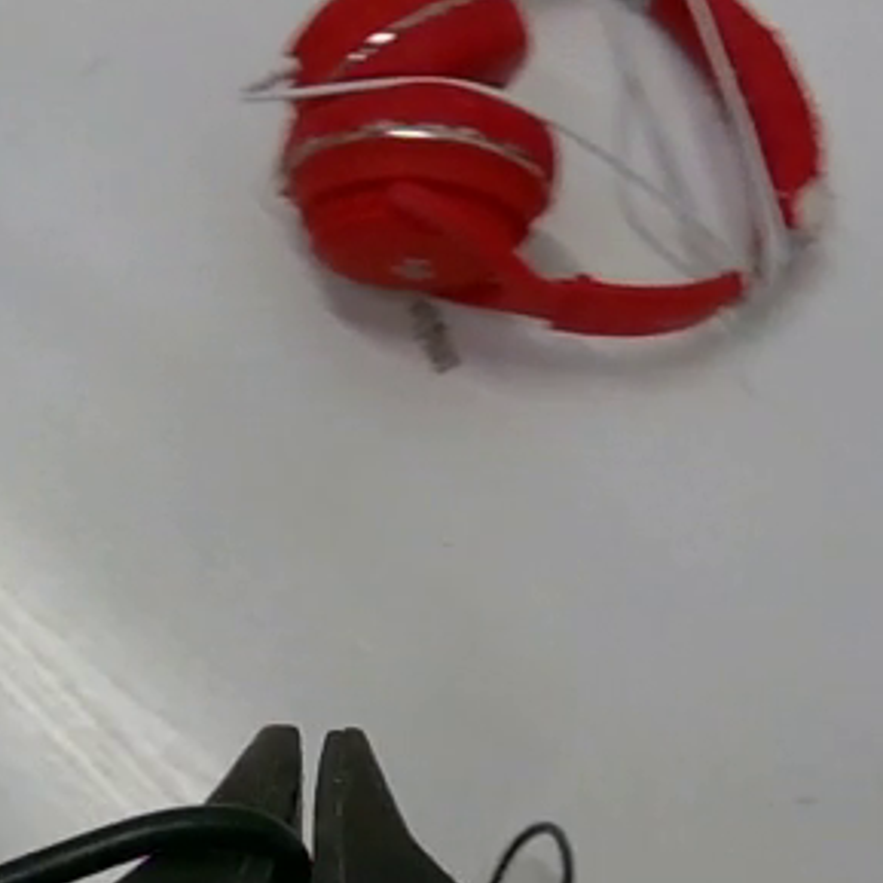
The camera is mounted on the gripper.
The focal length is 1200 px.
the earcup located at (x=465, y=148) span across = 8.7 cm
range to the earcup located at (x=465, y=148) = 37.2 cm
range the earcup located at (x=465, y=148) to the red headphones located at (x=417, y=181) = 1.8 cm
